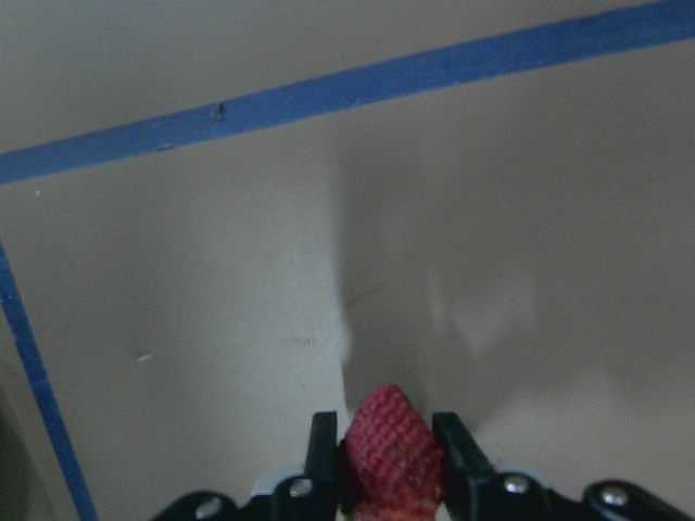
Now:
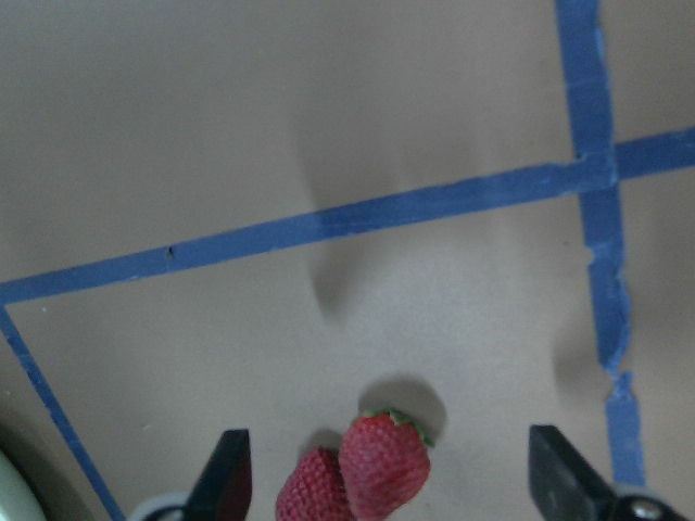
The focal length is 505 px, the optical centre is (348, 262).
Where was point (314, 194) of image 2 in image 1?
[418, 31]
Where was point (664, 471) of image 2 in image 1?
out of view
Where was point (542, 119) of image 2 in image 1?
out of view
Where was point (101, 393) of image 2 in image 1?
[91, 311]
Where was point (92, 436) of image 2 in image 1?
[67, 374]
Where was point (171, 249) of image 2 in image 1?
[221, 106]
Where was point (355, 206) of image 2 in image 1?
[467, 46]
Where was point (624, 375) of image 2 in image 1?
out of view
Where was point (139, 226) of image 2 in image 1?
[186, 76]
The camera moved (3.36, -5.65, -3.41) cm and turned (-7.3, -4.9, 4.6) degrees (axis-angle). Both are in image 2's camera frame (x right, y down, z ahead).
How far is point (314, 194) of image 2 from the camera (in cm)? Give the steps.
In image 1: (418, 31)
Lens distortion: small
With the camera's turn undone = (418, 31) rotated by (7.3, 4.9, -4.6) degrees = (446, -64)
Parallax in y = -64 - 194 = -258 px
Pixels from centre = -64 - 262 = -326 px
Depth = (focal length · move down - pixels from centre · move ahead) / parallax = (505 · (-5.65) - (-326) · (-3.41)) / (-258) = (-2853.25 - 1111.66) / (-258) = -3964.91 / (-258) = 15.4 cm
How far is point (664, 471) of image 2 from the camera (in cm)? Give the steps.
In image 1: out of view, so can't triangulate
Depth ≈ 16.1 cm
